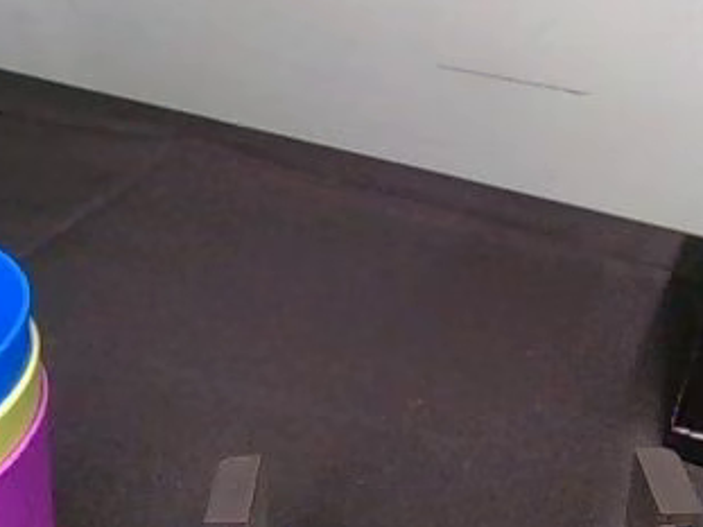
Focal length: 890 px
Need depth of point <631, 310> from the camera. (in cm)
about 34.7 centimetres
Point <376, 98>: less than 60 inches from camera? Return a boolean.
true
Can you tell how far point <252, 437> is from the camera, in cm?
about 28.5 centimetres
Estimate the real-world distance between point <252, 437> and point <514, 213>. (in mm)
about 181 millimetres
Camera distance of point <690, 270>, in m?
about 0.373 metres
